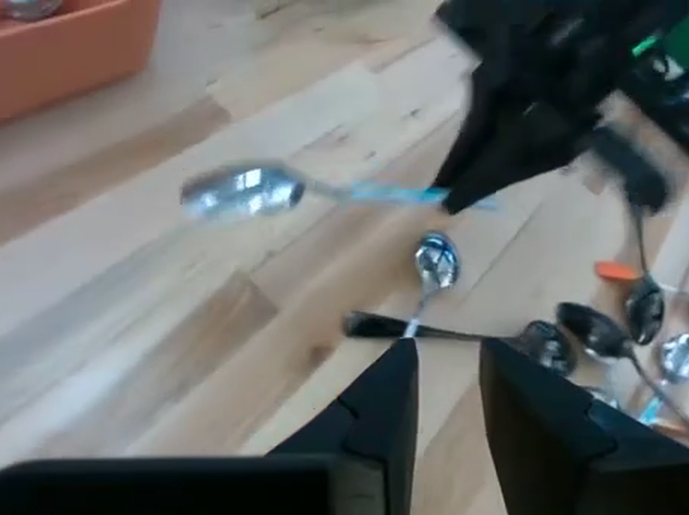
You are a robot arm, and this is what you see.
The gripper tips — how far from the orange bin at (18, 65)?
=> 29.8cm
Which way is the spoon at (682, 353) from the fingertips, left or right, and how far?
=> 25.1cm to the right
please estimate depth for the spoon at (682, 353)
=> 45.9cm
